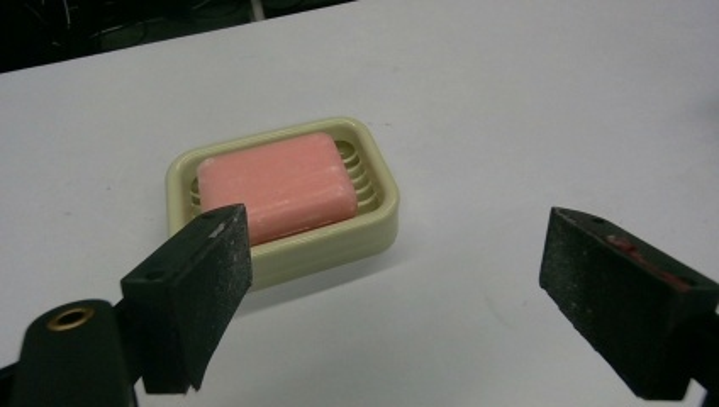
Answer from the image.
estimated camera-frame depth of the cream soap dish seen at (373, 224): 193 millimetres.
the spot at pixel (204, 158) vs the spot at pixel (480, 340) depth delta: 30 millimetres.
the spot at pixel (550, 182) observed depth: 247 millimetres.
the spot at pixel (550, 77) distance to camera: 313 millimetres.
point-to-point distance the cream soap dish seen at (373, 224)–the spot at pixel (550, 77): 230 millimetres.
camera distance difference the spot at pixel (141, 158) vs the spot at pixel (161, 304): 195 millimetres.
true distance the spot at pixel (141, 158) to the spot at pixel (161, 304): 234 millimetres.
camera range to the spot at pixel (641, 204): 238 millimetres.
